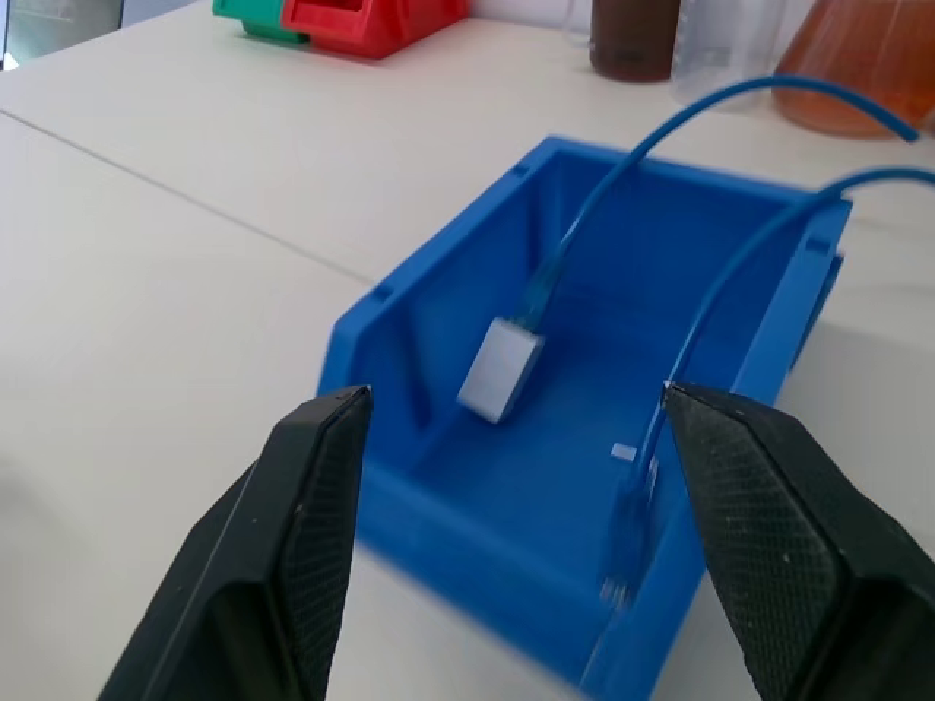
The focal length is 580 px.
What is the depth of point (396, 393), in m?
0.199
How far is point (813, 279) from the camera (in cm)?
16.9
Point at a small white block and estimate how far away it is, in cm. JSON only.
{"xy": [507, 354], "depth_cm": 22.6}
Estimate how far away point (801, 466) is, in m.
0.069
